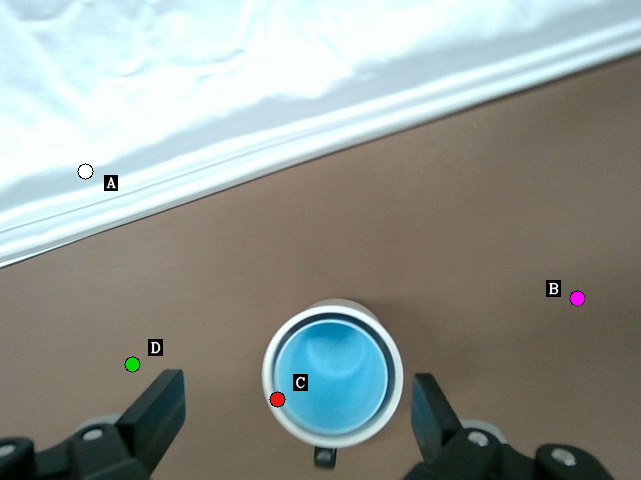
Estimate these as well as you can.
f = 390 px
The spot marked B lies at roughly 32.5cm from the camera.
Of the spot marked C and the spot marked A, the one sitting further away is the spot marked A.
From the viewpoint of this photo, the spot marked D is 35.6cm away.
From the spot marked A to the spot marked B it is 45.3cm.
